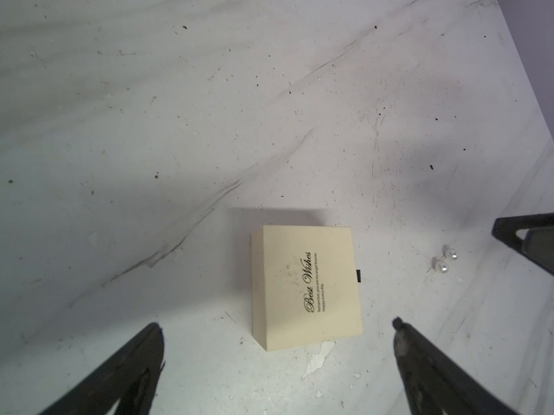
Operator: How far does the hand have to reach forward to get level with the box at (x=306, y=304)?
Robot: ~5.9 cm
Operator: How should I move, left or right, to get my gripper in line with the box at (x=306, y=304)?
Robot: right
